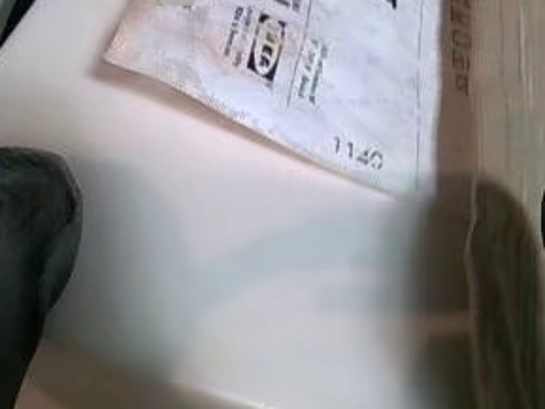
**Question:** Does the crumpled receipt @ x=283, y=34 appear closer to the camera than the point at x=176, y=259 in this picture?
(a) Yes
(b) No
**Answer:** b

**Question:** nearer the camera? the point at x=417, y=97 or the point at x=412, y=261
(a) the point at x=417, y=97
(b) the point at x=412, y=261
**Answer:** b

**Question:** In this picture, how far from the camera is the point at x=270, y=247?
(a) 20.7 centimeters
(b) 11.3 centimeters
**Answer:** b

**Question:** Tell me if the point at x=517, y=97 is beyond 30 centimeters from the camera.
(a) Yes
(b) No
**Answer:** b

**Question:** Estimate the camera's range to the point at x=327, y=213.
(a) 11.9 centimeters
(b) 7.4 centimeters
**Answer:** a

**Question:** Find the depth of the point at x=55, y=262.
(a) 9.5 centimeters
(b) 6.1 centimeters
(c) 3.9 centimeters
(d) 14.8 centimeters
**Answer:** a

